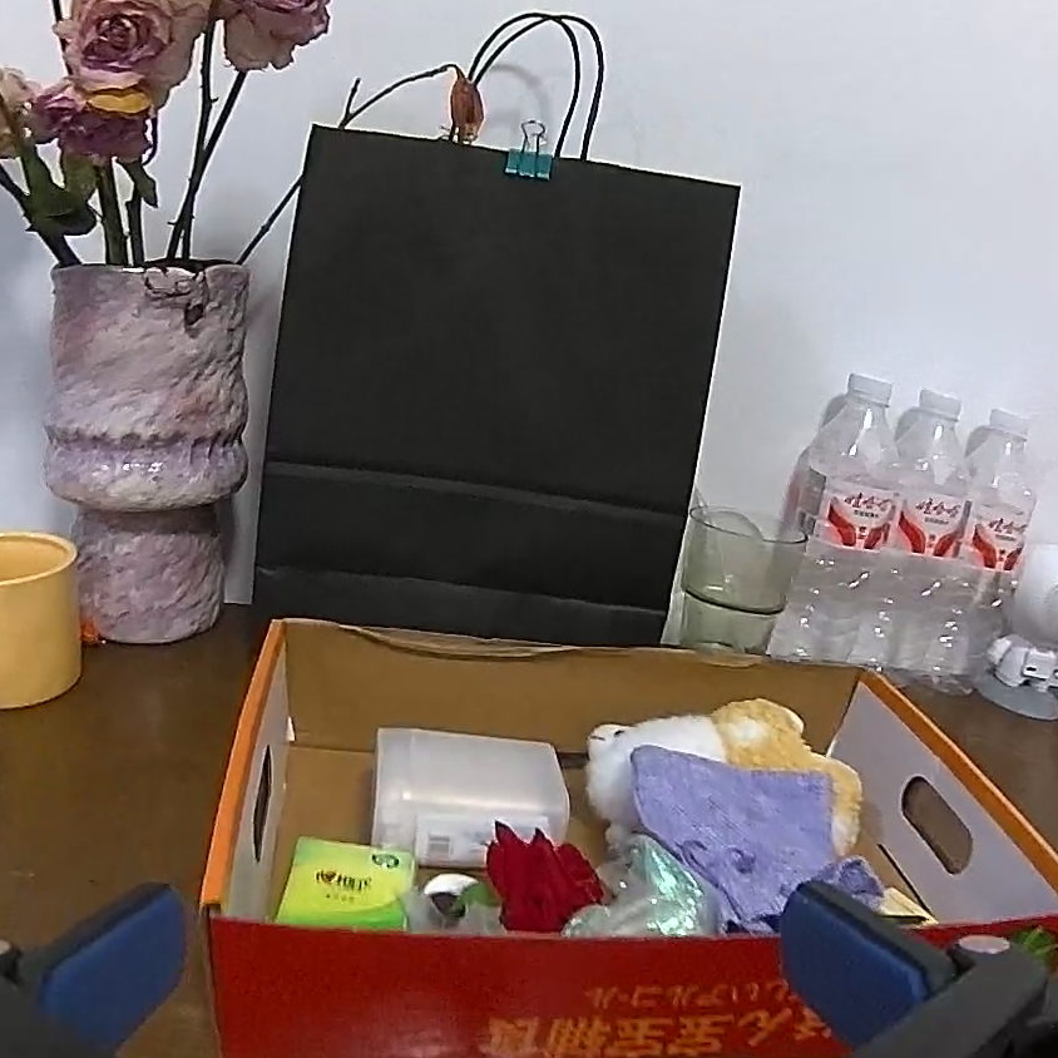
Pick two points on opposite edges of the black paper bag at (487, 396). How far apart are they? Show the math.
Actual span ≈ 25.2 cm
Opposite edges: (275, 365), (702, 428)
Span in the image = √((702 − 275)² + (428 − 365)²) = 432 px
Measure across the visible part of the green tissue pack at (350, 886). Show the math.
Actual span ≈ 5.0 cm
Opposite edges: (285, 879), (411, 893)
Span in the image = √((411 − 285)² + (893 − 879)²) = 127 px
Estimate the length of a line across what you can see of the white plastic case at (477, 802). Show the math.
Actual span ≈ 8.4 cm
Opposite edges: (374, 793), (570, 811)
Span in the image = √((570 − 374)² + (811 − 793)²) = 197 px
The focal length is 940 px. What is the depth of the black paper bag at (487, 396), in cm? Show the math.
Depth = focal length × actual span / span in the image = 940 × 25.2 / 432 = 54.8 cm
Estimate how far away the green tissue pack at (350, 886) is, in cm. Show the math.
Depth = focal length × actual span / span in the image = 940 × 5.0 / 127 = 37.0 cm
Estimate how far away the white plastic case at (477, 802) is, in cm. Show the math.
Depth = focal length × actual span / span in the image = 940 × 8.4 / 197 = 40.1 cm
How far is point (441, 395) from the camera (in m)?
0.527
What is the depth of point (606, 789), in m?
0.436
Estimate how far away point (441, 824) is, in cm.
39.4
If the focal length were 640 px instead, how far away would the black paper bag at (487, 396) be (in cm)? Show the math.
Depth = focal length × actual span / span in the image = 640 × 25.2 / 432 = 37.3 cm
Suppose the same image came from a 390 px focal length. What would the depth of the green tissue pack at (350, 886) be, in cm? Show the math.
Depth = focal length × actual span / span in the image = 390 × 5.0 / 127 = 15.4 cm
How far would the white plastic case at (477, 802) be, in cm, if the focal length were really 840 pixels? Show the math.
Depth = focal length × actual span / span in the image = 840 × 8.4 / 197 = 35.8 cm
